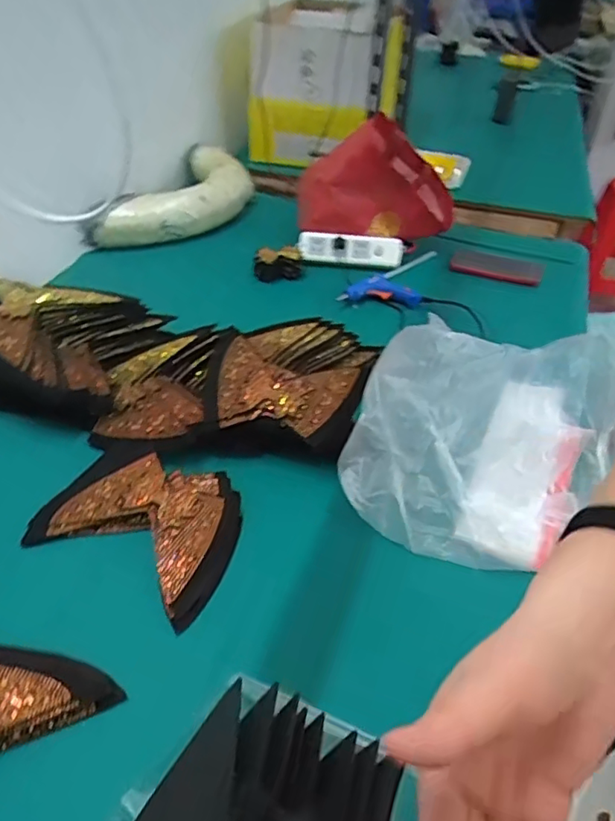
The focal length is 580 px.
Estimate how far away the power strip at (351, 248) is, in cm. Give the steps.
Edges: (296, 245), (403, 255)
Real size: about 20.3 cm
Size in pixels = sqrt((403 - 296)^2 + (255 - 245)^2) = 107 px
Depth = focal length * real size / size in pixels = 580 * 20.3 / 107 = 110.0 cm
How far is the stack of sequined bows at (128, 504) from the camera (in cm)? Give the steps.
Edges: (40, 509), (207, 604)
Real size: about 21.7 cm
Size in pixels = sqrt((207 - 40)^2 + (604 - 509)^2) = 192 px
Depth = focal length * real size / size in pixels = 580 * 21.7 / 192 = 65.6 cm
